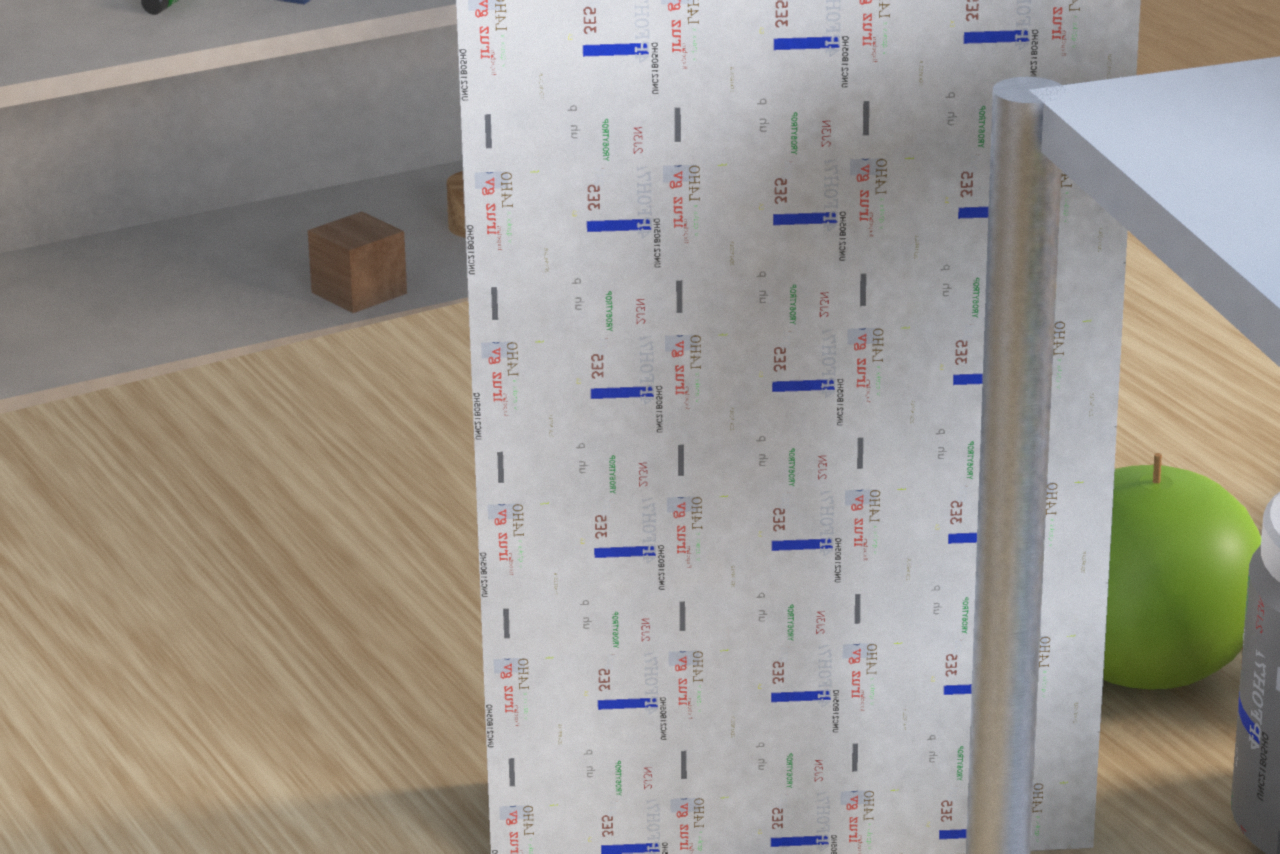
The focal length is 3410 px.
Camera-to-surface at (814, 689) range (cm)? Return JSON.
=> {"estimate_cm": 104}
Find the depth of the surface at (474, 628). In cm, please. Return JSON.
=> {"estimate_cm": 120}
Guess how far the surface at (587, 668) is from the lens. In cm, please. Return JSON.
=> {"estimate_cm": 103}
what's the real distance the surface at (474, 628) to the surface at (587, 668)
In cm, please. Return JSON.
=> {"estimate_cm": 17}
Using depth, how far is the surface at (1261, 127) from the surface at (1058, 482) (cm)? Return JSON.
=> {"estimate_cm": 20}
Which lies at a shorter distance from the camera: the surface at (288, 775) or the surface at (1261, 127)? Return JSON.
=> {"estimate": "surface at (1261, 127)"}
From where this photo was taken, how far away is the surface at (1058, 482) (cm)? Return JSON.
=> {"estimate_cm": 101}
